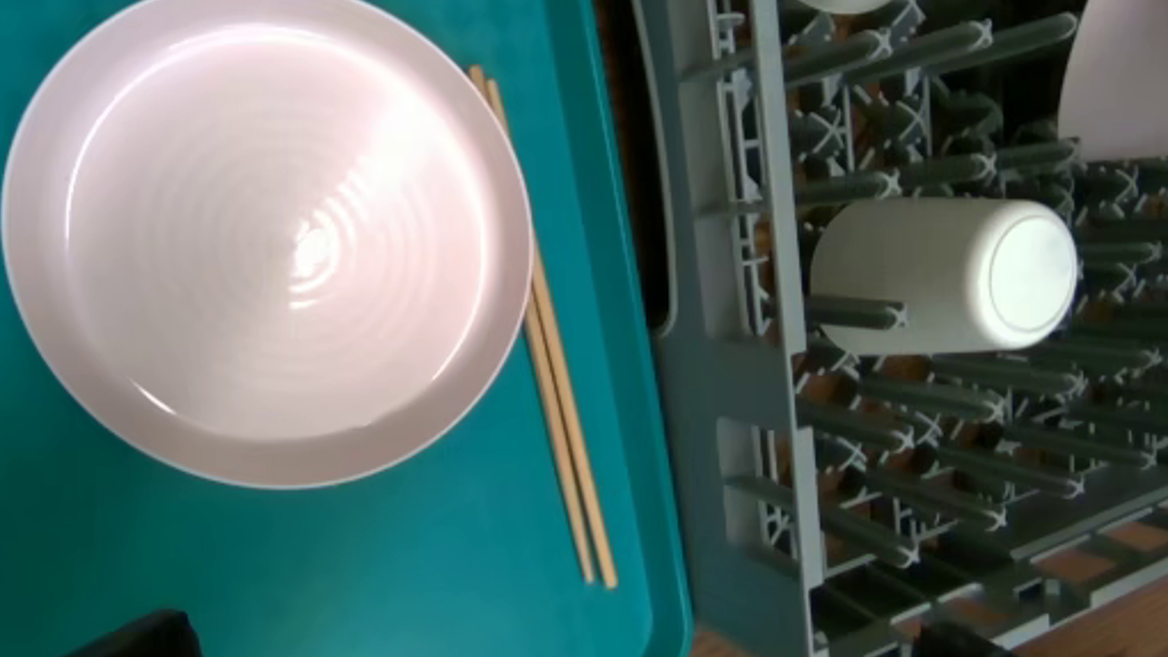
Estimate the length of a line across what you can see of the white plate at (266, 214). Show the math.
Real size ≈ 18.6 cm
Opposite edges: (3, 233), (530, 233)
Size in the image = 530 − 3 = 527 px
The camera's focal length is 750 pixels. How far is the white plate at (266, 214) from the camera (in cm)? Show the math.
Distance from the camera = focal length × real size ÷ size in the image = 750 × 18.6 ÷ 527 = 26.5 cm
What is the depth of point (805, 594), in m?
0.294
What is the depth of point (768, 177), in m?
0.256
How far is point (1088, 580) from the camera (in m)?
0.360
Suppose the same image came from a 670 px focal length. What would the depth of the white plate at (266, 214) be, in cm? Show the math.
Distance from the camera = focal length × real size ÷ size in the image = 670 × 18.6 ÷ 527 = 23.6 cm
